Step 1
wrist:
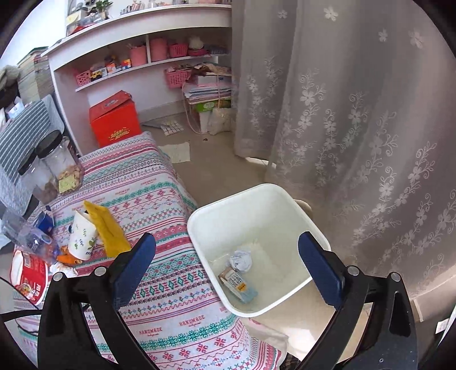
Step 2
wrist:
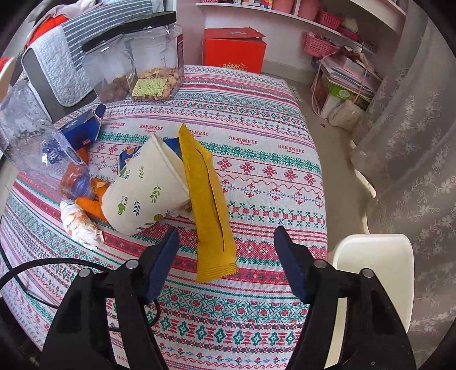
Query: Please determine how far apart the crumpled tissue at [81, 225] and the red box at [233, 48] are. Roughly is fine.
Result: approximately 30 inches
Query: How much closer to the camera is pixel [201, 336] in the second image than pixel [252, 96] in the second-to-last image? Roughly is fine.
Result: 19 inches
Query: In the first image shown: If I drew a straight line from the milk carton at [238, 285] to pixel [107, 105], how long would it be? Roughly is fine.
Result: approximately 42 inches
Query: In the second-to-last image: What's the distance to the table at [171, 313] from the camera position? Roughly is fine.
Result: approximately 8 inches
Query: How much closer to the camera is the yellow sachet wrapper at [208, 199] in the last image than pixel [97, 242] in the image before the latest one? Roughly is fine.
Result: 5 inches
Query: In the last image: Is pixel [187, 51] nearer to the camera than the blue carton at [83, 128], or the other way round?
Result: the blue carton at [83, 128]
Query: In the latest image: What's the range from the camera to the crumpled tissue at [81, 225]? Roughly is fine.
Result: approximately 5 inches
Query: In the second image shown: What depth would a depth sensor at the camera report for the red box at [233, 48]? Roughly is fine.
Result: approximately 22 inches
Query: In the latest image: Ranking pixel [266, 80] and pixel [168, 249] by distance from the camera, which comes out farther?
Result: pixel [266, 80]
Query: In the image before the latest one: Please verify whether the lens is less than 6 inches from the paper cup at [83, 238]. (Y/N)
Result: N
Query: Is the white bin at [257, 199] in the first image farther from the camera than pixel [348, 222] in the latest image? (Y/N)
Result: N
